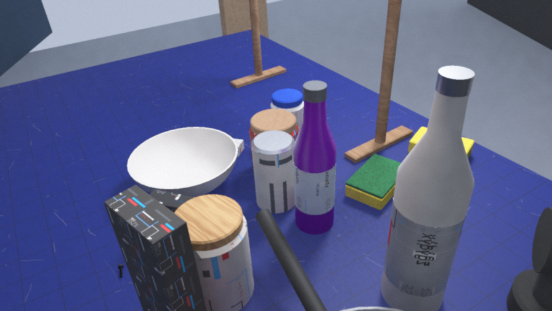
How long would a straight line from the bottle located at (430, 202) to the jar located at (220, 250) be? [mm] Answer in JSON.
=> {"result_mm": 226}
Let me know how far beyond the can located at (274, 171) the spot at pixel (164, 117) sits along the viewing direction. [mm] Answer in JSON.
=> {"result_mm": 344}
Range to the jar located at (220, 250)? [mm] Answer in JSON.
=> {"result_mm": 457}
Give the depth of the sponge located at (373, 182) relative to the camera. [mm] Answer in JSON.
=> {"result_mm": 681}
